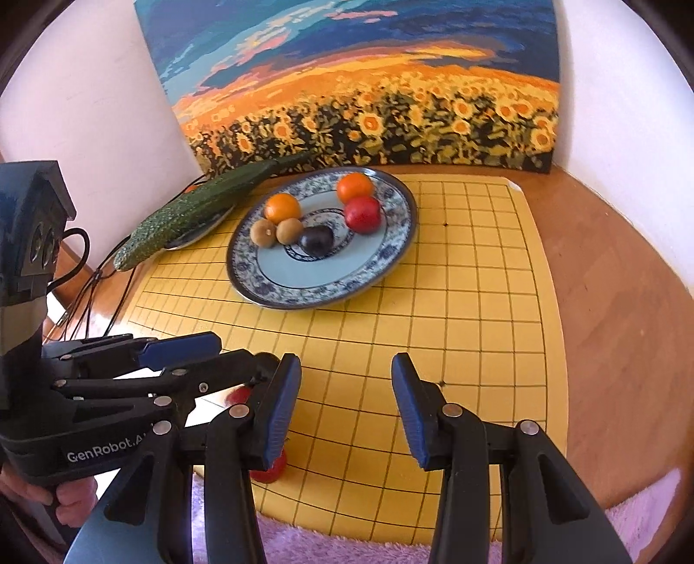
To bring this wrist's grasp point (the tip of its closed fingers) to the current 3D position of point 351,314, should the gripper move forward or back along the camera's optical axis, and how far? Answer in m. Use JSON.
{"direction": "forward", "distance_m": 0.060}

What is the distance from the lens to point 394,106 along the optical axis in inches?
9.15

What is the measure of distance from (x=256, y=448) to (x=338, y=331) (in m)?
0.124

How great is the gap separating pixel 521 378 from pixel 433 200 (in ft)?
0.577

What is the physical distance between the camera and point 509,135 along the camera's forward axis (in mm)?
216

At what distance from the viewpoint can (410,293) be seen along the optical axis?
7.36 inches

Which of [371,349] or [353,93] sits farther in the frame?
[353,93]

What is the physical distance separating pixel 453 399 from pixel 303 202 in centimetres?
23.2

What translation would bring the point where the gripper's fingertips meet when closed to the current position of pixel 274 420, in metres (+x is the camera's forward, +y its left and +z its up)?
(-0.054, 0.024, -0.004)

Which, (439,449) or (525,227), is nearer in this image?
(439,449)

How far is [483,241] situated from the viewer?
197 mm

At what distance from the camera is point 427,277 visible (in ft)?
0.627

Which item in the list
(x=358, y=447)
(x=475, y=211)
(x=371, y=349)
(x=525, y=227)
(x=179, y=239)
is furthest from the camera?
(x=179, y=239)

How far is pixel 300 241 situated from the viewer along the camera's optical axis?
21.3 centimetres

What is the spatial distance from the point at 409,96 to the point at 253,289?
0.245 m

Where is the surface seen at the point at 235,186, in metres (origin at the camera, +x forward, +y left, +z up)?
(0.264, 0.127, 0.118)

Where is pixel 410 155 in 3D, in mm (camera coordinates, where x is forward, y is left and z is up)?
(276, -72, 158)

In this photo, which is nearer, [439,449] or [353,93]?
[439,449]

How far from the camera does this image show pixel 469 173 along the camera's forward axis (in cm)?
25.7

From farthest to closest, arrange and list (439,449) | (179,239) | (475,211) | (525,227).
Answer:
1. (179,239)
2. (475,211)
3. (525,227)
4. (439,449)

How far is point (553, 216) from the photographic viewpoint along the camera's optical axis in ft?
0.650

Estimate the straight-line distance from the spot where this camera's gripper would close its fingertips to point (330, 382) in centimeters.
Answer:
4.4

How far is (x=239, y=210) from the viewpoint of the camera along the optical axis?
0.309m

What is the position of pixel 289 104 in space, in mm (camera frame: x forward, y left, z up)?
(251, 70, 218)

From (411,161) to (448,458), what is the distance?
30.2 cm

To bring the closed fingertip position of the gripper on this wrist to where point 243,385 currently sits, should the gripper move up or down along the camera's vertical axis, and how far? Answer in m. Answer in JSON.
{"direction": "down", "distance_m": 0.023}

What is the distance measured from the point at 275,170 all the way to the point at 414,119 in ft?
0.544
